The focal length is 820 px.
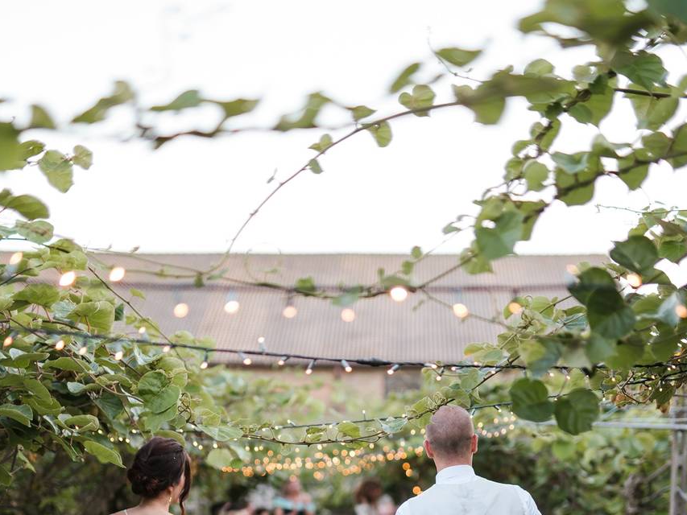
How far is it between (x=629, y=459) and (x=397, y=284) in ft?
22.6

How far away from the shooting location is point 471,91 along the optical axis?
140cm

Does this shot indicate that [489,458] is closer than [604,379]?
No

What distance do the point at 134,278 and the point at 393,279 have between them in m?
17.8

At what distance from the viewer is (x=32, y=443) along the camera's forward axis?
2929mm

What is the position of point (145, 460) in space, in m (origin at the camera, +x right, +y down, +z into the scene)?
(-0.69, 0.71, 2.85)

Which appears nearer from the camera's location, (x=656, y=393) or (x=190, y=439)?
(x=656, y=393)

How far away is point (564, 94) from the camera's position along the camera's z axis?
153 centimetres

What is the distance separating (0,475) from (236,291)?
59.9 feet

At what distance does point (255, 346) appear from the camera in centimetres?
1922

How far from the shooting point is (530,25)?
1.07 metres

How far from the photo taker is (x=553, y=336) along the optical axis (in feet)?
4.73

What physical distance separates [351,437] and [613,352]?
1771 millimetres

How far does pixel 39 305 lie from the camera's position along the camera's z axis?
2.50m

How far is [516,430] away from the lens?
23.3 feet

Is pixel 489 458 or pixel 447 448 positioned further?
pixel 489 458

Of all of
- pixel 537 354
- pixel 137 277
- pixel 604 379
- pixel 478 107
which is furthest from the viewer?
pixel 137 277

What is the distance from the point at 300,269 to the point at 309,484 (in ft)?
25.3

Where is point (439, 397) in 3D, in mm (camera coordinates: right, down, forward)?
(315, 459, 2704)

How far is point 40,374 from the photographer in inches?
105

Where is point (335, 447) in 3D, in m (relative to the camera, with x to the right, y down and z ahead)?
(-0.04, 0.83, 3.59)

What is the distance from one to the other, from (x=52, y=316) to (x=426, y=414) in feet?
4.11

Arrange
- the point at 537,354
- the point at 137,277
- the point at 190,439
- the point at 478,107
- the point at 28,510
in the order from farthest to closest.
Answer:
the point at 137,277, the point at 28,510, the point at 190,439, the point at 537,354, the point at 478,107
